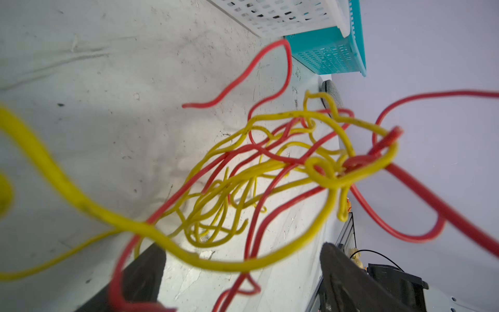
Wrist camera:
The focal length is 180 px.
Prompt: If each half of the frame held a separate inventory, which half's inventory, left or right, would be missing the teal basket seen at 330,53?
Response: left

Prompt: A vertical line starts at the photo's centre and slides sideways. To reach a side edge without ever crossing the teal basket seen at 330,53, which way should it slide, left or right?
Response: left

